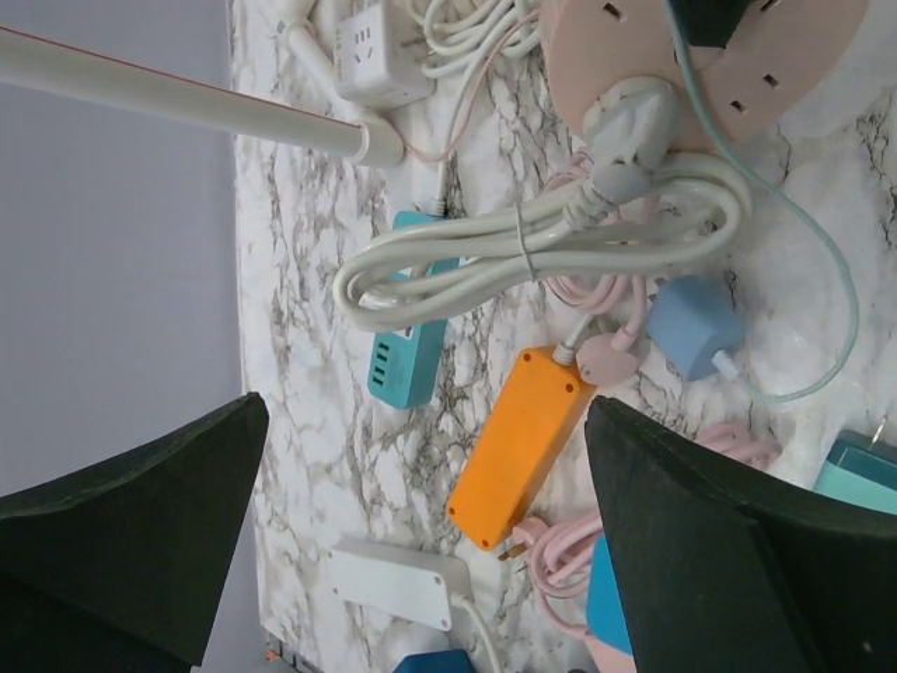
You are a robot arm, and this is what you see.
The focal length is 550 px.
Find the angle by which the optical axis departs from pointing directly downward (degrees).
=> about 40 deg
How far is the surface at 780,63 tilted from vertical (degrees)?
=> about 30 deg
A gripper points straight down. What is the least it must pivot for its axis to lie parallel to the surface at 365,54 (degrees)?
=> about 89 deg
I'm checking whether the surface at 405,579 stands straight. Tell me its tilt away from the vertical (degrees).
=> about 90 deg
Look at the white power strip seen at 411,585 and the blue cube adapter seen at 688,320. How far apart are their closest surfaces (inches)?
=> about 10.0 inches
